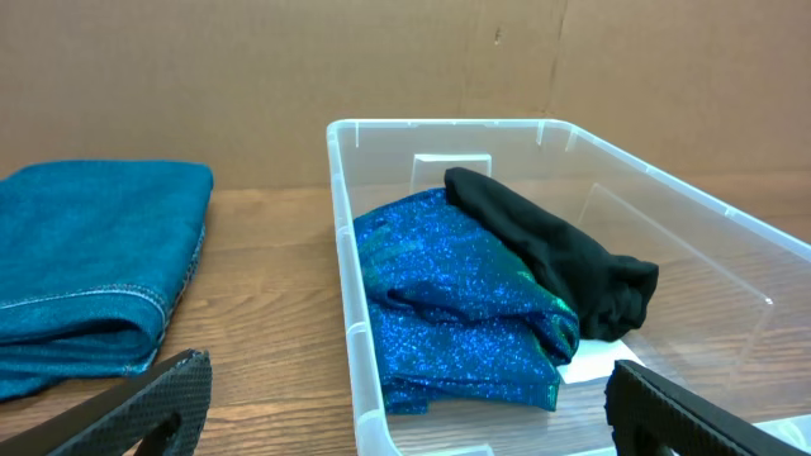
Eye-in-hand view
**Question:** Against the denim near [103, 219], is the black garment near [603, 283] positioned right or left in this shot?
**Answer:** Right.

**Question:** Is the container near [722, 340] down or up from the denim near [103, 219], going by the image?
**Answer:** Down.

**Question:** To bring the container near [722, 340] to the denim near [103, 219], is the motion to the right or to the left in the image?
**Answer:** Left.

